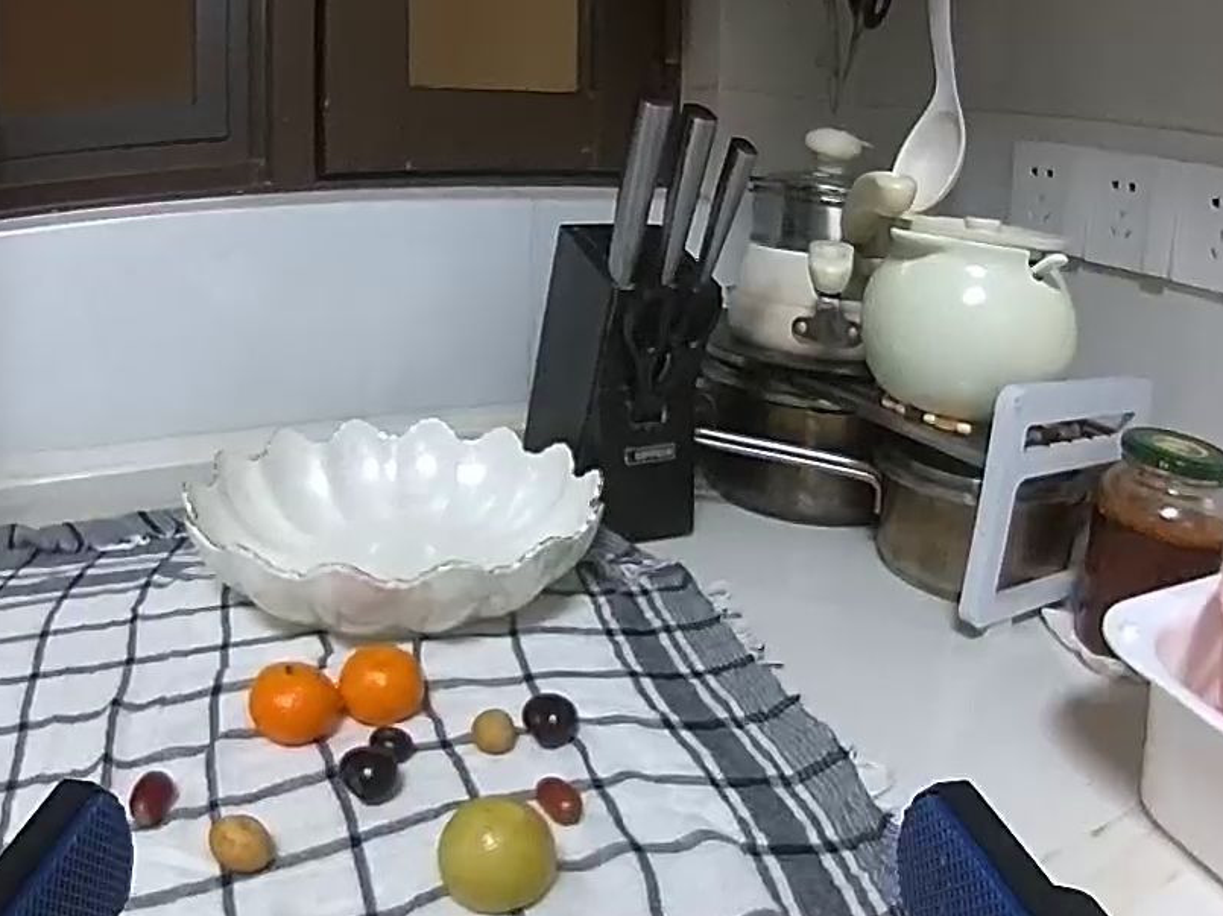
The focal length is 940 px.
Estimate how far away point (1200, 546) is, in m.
0.478
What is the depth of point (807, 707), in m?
0.510
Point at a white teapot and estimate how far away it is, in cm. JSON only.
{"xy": [970, 307], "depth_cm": 54.4}
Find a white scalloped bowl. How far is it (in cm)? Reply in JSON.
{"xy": [362, 533], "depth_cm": 71.0}
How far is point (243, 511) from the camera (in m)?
0.675
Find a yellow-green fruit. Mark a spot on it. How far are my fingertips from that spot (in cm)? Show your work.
Where the fingertips would meet: pixel (523, 765), depth ≈ 12.9 cm
Yellow-green fruit: pixel (497, 863), depth ≈ 35.2 cm
Forward = object depth - fingertip depth = 35.2 - 12.9 = 22.3 cm
Right of the fingertips ≈ -0.8 cm
Down from the fingertips ≈ 10.4 cm
Total distance = √(forward² + right² + down²) = √(22.3² + (-0.8)² + 10.4²) = 24.6 cm
